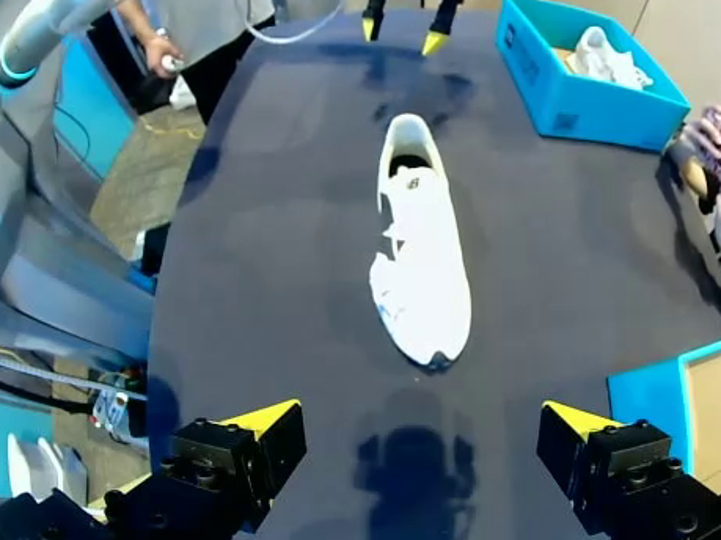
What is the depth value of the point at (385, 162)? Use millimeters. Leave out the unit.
390
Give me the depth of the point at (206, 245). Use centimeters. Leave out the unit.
48.1
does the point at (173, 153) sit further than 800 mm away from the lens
Yes.
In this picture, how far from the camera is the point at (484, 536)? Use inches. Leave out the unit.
10.6
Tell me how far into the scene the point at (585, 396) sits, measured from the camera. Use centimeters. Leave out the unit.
31.2
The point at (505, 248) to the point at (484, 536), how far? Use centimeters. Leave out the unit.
36.8
